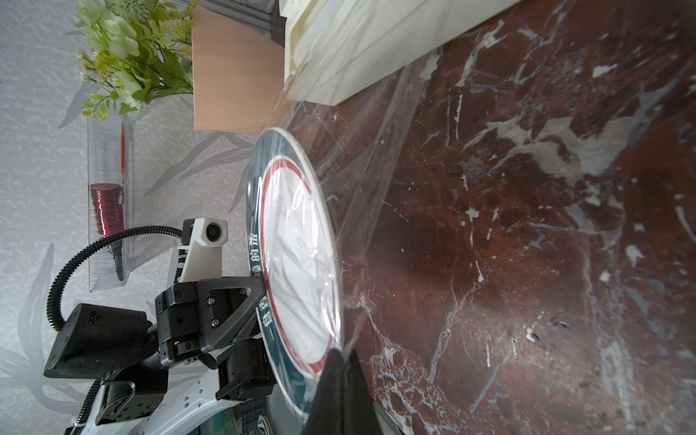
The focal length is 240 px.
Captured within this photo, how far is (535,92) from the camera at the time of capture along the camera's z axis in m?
0.149

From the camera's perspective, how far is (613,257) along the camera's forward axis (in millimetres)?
123

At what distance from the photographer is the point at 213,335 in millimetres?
242

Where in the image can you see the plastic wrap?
[361, 150]

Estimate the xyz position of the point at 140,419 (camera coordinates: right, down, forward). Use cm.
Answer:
(-24.5, 22.9, 29.9)

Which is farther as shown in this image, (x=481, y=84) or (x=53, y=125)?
(x=53, y=125)

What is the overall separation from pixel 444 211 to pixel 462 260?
40 millimetres

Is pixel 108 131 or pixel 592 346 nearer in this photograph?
pixel 592 346

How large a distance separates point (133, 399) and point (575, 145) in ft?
1.500

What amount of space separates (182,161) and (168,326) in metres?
0.544

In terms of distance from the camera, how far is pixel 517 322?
16.1 centimetres

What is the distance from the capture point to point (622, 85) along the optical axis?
119mm

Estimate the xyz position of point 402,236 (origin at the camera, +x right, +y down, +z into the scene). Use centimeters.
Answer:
(6.4, 1.7, 25.1)

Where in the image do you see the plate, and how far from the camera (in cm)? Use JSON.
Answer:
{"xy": [297, 263], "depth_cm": 18.1}

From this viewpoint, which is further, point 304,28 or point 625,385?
point 304,28

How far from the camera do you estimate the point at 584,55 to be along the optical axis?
5.12 inches

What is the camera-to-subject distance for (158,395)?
0.972 ft

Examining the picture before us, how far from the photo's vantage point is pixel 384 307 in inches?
10.95

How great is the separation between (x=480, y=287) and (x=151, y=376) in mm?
376
